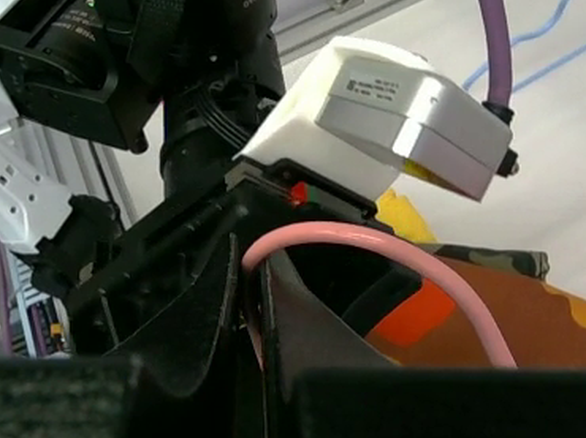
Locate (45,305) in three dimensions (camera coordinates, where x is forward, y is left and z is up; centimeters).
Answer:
(65.9, 26.6, -9.3)

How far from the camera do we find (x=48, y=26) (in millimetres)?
276

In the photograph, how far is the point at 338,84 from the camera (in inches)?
7.26

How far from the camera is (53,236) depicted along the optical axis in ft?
1.731

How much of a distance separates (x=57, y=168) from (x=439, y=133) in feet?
2.240

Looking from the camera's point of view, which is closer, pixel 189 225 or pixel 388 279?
pixel 189 225

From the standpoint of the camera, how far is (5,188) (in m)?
0.492

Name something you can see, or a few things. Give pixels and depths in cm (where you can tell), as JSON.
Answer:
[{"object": "camouflage strip", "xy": [491, 256], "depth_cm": 46.6}, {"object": "pink hanger", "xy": [412, 261]}]

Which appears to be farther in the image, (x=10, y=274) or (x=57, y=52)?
(x=10, y=274)

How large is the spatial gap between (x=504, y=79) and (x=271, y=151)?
7.5 centimetres

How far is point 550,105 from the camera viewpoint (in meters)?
0.754

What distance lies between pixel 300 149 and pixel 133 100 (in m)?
0.115

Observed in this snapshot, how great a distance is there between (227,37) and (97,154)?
0.586 m

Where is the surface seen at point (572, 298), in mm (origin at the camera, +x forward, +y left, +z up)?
(422, -184, -52)

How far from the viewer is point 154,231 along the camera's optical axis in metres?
0.201

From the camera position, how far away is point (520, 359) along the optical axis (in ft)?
1.357

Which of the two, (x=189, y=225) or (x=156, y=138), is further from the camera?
(x=156, y=138)

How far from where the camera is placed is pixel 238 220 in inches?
7.06
